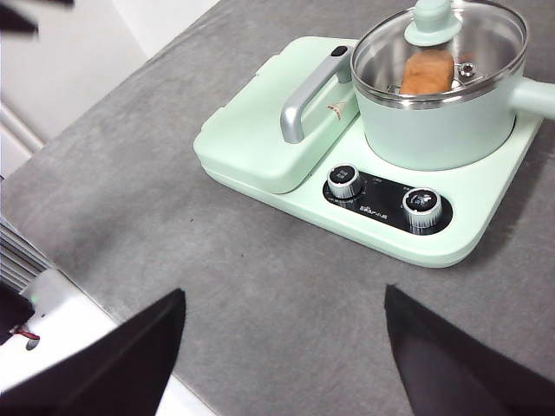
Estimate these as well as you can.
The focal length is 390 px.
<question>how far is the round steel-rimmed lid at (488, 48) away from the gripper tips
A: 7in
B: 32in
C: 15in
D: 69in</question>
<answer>C</answer>
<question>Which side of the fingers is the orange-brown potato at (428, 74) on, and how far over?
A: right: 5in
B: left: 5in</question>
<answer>A</answer>
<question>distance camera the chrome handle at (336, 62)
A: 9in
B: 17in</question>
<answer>B</answer>
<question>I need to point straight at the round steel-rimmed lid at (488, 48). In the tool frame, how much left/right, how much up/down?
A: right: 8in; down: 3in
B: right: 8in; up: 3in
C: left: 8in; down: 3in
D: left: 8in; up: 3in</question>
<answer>B</answer>
